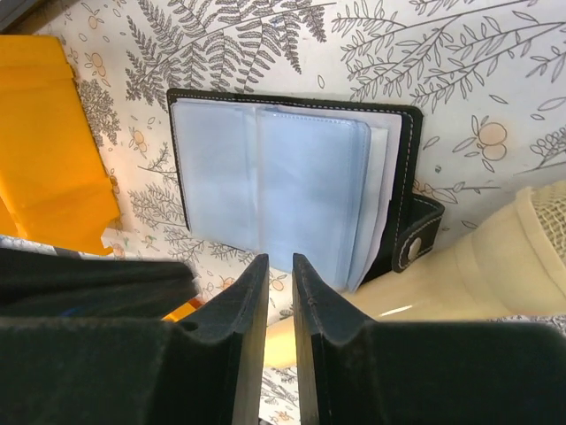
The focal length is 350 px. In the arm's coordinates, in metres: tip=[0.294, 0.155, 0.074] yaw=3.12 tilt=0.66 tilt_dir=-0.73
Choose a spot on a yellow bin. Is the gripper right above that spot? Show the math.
Yellow bin: pixel (57, 203)
Where the gripper would land: (328, 218)
Error right in the image ≈ -0.202 m
Error up in the image ≈ -0.021 m (measured in the arm's xy plane; from this camera angle, the point appears above the landing spot)
Image right, in the arm's axes = (cos(yaw), sin(yaw)) = (cos(3.12), sin(3.12)) = (-1.000, 0.022)
Image up, in the arm's axes = (-sin(yaw), cos(yaw)) = (-0.022, -1.000)
Move = error right × image right + error up × image up = -0.202 × (-1.000, 0.022) + (-0.021) × (-0.022, -1.000) = (0.202, 0.017) m
Target = tip + move = (0.294, 0.155) + (0.202, 0.017) = (0.496, 0.172) m
Length of the move = √(0.202² + 0.017²) = 0.203 m
Lined up (within 0.02 m)? 0.203 ≥ 0.02, so no
